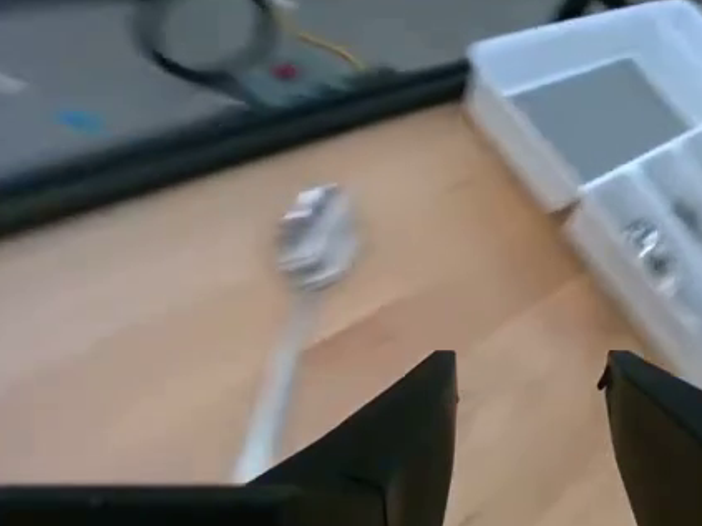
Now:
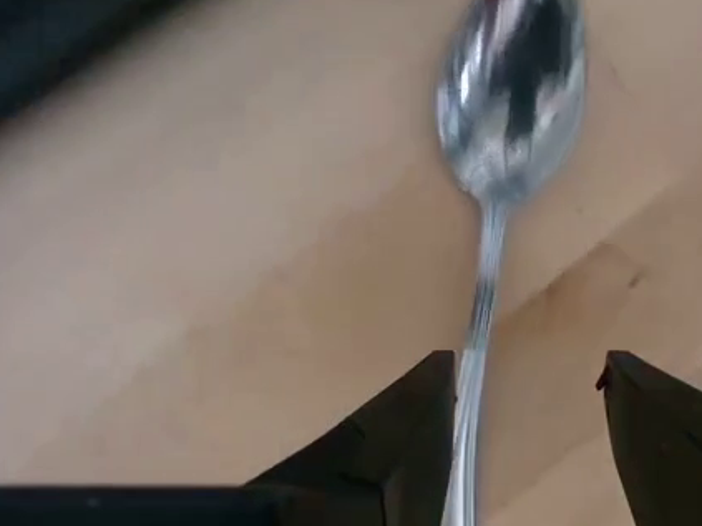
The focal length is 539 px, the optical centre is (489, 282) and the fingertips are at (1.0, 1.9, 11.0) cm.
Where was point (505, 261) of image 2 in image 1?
[309, 320]
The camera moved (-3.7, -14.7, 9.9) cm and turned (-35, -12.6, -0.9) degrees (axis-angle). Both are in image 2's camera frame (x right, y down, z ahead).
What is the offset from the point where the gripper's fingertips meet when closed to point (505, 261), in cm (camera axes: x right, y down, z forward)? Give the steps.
Match in image 1: (309, 320)
Lens distortion: small
Without the rotation = (309, 320) rotated by (35, 12.6, 0.9) degrees = (421, -38)
Shift in y = -38 - 261 = -299 px
Pixels from centre = -38 - 282 = -320 px
Depth = (focal length · move down - pixels from centre · move ahead) / shift = (539 · (-14.7) - (-320) · 9.9) / (-299) = (-7923.3 - (-3168)) / (-299) = -4755.3 / (-299) = 15.9 cm
Right of the camera = (x - centre x) · depth / focal length = (505 - 489) · 15.9 / 539 = 0.5 cm
Down from the camera = (y - centre y) · depth / focal length = (261 - 282) · 15.9 / 539 = -0.6 cm
Offset = (right, down, depth) - fingertips = (0.5, -0.6, 15.9) - (1.0, 1.9, 11.0) = (-0.5, -2.5, 4.9) cm
Between the fingers? no
